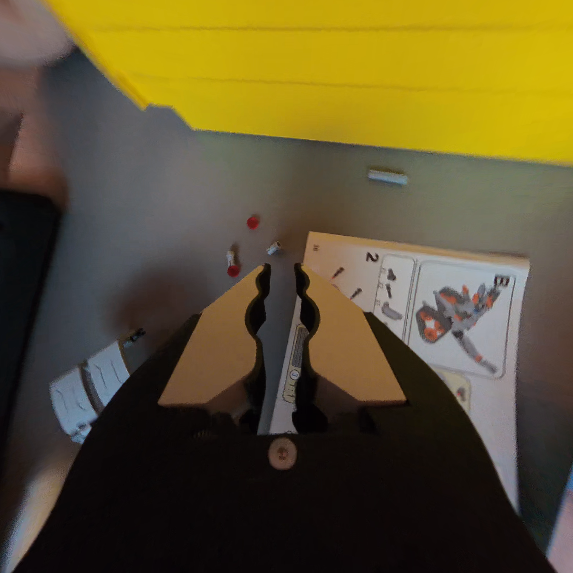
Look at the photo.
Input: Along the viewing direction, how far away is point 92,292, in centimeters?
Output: 19.0 centimeters
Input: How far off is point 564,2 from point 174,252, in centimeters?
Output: 20.2 centimeters
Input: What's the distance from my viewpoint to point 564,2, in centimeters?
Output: 6.6 centimeters
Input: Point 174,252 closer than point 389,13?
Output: no
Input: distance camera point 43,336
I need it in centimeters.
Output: 19.6 centimeters
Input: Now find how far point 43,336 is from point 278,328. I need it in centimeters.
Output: 19.6 centimeters
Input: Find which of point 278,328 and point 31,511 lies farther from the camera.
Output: point 31,511
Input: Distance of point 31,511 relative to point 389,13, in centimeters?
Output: 36.4 centimeters
